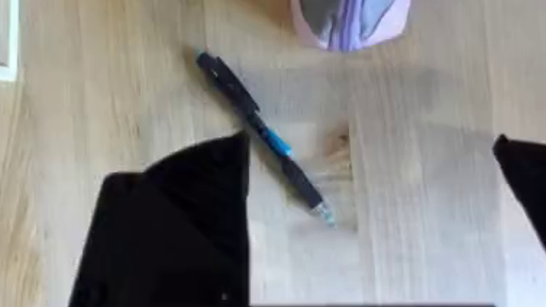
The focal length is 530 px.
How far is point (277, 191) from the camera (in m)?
0.361
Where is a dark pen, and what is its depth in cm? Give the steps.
Pixel: (216, 70)
Opposite edges: (202, 53), (334, 220)
Apparent size = √((334 − 202)² + (220 − 53)²) = 213 px
True size ≈ 14.4 cm
Depth = focal length × true size / apparent size = 530 × 14.4 / 213 = 35.8 cm
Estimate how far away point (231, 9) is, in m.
0.368
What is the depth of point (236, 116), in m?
0.365
